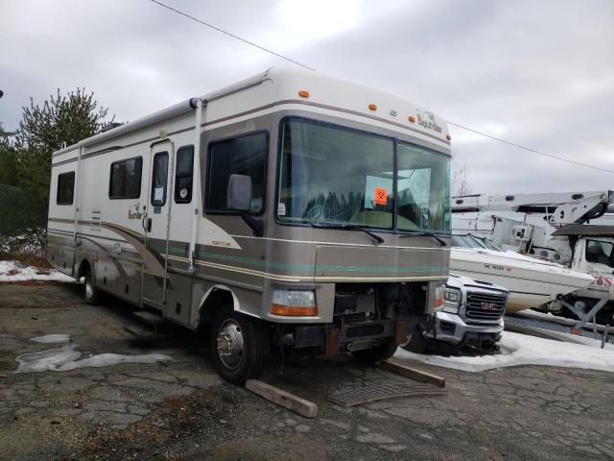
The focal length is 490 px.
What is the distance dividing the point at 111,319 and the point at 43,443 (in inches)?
173

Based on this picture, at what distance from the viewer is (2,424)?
3.73 metres

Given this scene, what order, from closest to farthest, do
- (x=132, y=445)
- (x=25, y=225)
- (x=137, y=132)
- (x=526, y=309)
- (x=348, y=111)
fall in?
(x=132, y=445) → (x=348, y=111) → (x=137, y=132) → (x=526, y=309) → (x=25, y=225)

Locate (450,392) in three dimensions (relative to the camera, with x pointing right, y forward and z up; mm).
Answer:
(1606, 5520, -1810)

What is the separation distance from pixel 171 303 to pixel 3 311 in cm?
373

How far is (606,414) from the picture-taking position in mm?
5277

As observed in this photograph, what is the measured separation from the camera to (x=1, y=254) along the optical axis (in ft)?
42.2

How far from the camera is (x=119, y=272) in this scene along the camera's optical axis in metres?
7.28

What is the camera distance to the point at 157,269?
20.2ft

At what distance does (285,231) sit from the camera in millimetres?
4270

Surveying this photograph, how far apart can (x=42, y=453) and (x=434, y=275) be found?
3979mm

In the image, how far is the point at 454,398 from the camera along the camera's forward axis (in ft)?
17.5

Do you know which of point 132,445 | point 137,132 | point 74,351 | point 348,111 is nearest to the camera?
point 132,445

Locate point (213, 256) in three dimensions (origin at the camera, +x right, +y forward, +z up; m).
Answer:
(-0.97, 5.11, -0.27)

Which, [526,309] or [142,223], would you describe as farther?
[526,309]

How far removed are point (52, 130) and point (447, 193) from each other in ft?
38.4

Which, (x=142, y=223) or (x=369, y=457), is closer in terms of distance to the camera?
(x=369, y=457)

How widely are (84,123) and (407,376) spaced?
11602 mm

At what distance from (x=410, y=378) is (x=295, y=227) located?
2686 mm

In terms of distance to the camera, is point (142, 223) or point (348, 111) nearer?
point (348, 111)

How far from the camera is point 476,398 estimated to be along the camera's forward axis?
542cm

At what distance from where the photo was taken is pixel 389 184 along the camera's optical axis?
16.2 feet

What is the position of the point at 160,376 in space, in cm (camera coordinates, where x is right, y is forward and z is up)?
(-152, 512, -151)
